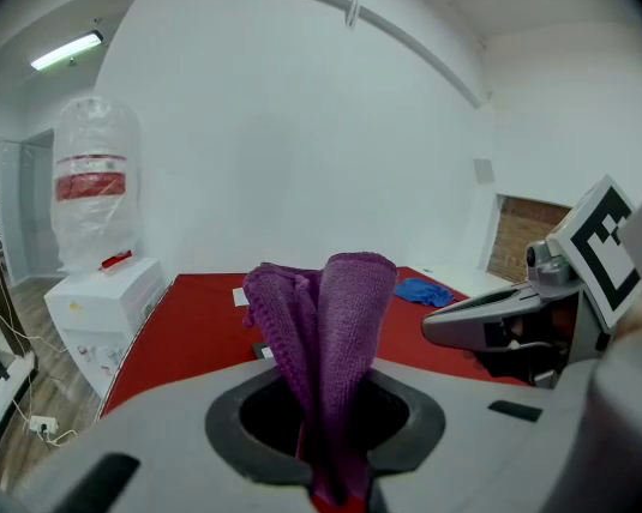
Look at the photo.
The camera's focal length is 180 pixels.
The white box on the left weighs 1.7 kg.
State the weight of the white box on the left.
1.7 kg
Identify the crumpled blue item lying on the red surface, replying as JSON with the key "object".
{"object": "cloth"}
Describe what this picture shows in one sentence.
A gripper holds a folded purple cloth above a red surface in a white-walled room, with a blue cloth, another device bearing a black-and-white marker, and a plastic-wrapped object on a white box nearby.
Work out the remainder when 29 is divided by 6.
The remainder is 5.
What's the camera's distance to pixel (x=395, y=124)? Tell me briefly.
Approximately 0.778m.
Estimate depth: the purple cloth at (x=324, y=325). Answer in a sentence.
That's 0.079m.
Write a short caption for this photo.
A gripper lifts a folded cloth over a red tabletop.
